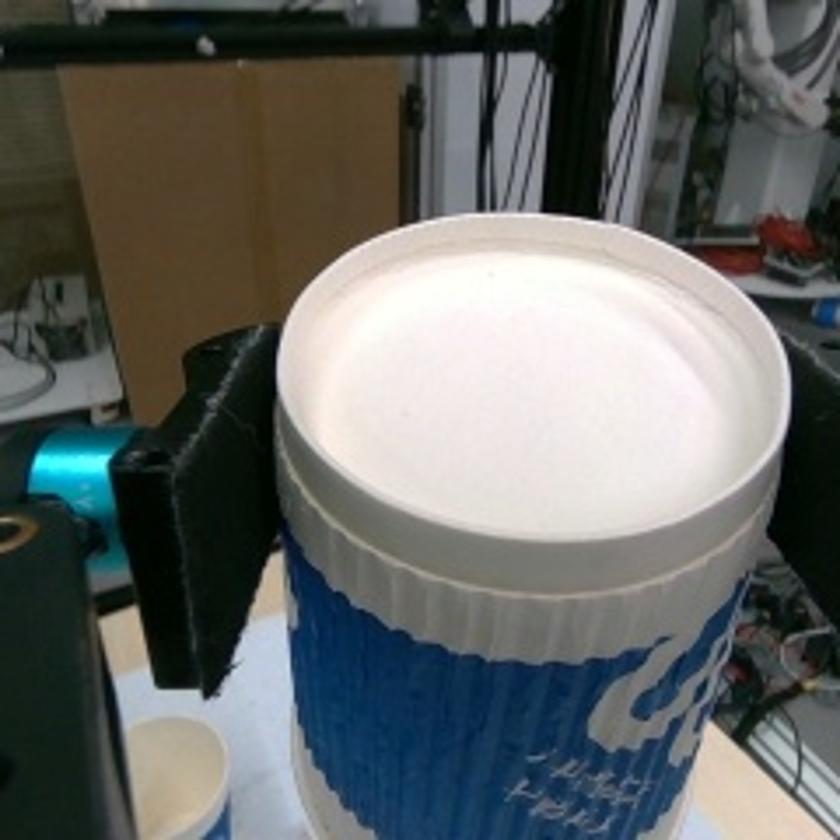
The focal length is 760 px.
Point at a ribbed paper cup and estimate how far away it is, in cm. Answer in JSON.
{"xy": [519, 579], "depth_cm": 7.6}
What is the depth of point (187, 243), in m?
1.781
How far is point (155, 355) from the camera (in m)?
1.883
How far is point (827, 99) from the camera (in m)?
2.594
